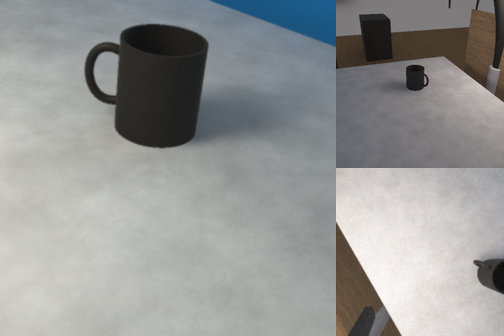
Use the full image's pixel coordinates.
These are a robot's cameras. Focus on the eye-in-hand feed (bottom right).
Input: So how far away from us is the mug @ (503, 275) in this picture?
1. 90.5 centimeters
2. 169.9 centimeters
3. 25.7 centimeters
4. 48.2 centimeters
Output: 4
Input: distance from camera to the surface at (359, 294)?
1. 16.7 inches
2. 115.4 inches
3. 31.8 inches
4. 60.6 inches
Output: 3
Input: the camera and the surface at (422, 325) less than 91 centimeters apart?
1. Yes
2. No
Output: 1
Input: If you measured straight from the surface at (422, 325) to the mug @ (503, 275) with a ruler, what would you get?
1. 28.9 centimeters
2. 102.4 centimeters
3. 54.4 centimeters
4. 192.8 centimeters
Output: 1
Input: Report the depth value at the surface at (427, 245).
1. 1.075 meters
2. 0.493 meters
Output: 2
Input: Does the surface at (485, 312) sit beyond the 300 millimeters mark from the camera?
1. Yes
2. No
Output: 1
